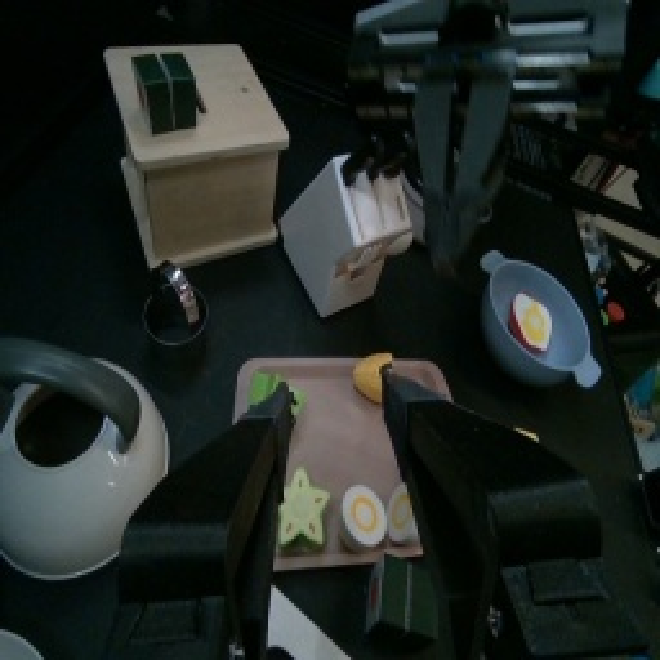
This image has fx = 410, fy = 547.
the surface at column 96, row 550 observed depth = 10.9 inches
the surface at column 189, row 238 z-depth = 17.3 inches
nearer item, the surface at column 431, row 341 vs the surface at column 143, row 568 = The surface at column 143, row 568
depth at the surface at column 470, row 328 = 19.7 inches
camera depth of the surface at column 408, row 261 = 21.0 inches
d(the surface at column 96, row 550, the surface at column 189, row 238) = 9.9 inches
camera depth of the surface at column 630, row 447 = 18.2 inches
